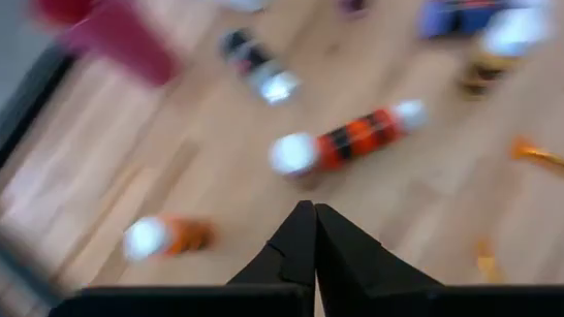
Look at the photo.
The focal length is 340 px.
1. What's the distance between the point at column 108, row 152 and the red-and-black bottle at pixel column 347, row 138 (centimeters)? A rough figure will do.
27 cm
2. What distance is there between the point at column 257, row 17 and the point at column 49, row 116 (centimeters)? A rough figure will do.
28 cm
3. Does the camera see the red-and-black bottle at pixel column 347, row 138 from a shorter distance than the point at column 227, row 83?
Yes
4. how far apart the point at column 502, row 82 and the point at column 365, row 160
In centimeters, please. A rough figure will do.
15 cm
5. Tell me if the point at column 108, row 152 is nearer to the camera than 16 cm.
No
